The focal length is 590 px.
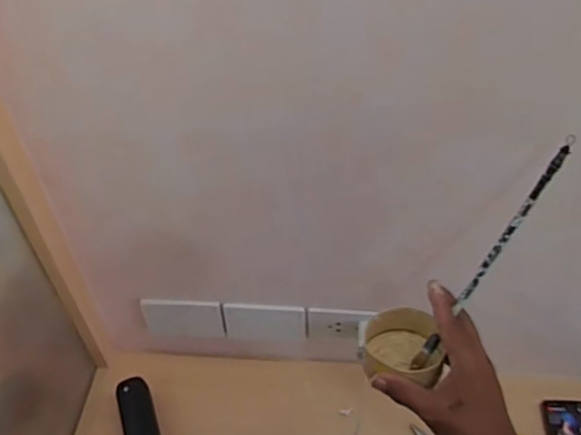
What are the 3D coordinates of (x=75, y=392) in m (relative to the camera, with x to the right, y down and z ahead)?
(-0.326, 0.265, 0.893)

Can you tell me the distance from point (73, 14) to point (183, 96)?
0.140 metres

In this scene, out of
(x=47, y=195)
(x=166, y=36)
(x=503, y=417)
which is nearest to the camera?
(x=503, y=417)

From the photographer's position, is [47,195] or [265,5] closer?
[265,5]

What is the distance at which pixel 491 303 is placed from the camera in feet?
2.720

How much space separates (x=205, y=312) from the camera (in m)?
0.866

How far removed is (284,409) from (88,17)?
0.586 m

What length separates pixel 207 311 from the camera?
86.1 centimetres

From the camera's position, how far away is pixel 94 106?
658 millimetres

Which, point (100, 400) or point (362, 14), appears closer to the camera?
point (362, 14)

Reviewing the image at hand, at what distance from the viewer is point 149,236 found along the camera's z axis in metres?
0.784

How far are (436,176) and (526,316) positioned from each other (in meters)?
0.285

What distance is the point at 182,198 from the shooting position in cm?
74.7

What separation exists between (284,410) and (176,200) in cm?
35.0

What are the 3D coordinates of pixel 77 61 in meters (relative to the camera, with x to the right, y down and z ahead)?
(-0.224, -0.165, 0.620)

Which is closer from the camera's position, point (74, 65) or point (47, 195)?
point (74, 65)

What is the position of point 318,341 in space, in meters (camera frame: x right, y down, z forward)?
(0.042, 0.187, 0.883)

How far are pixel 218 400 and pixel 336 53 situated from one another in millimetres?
528

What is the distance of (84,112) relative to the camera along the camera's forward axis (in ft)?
2.161

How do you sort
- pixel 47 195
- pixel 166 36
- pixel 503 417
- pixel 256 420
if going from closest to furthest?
pixel 503 417, pixel 166 36, pixel 47 195, pixel 256 420

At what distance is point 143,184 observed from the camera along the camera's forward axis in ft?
2.397

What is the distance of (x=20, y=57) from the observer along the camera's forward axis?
60.1 cm

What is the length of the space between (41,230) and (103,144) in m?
0.136
